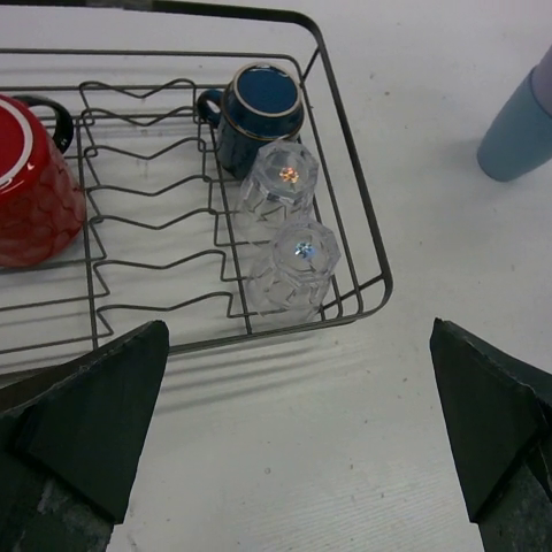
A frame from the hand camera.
To crop this photo so the red mug at column 15, row 200 stays in but the dark blue mug at column 258, row 109 is cut off, which side should I trim from, left or right? -> right
Nudging the dish rack at column 158, row 253 so it sits further from the image's vertical centre line means moving it which way, left or right? -> left
Which side of the red mug at column 15, row 200 would you tap to send it toward the middle of the picture, left or right? -> left
Between the dish rack at column 158, row 253 and the image centre, which has the larger pixel x-coordinate, the object or the centre? -> the centre
